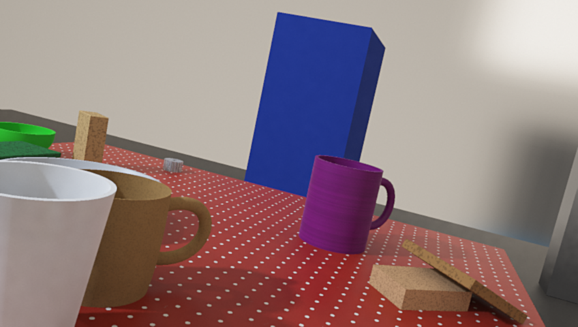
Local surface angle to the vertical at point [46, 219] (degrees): 7
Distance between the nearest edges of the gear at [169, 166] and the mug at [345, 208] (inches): 10.7
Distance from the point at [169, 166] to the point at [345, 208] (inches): 13.7
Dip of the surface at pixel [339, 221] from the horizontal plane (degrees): 90
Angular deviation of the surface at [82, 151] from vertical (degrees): 1
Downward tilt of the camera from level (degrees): 8
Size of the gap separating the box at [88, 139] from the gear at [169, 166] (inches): 4.2
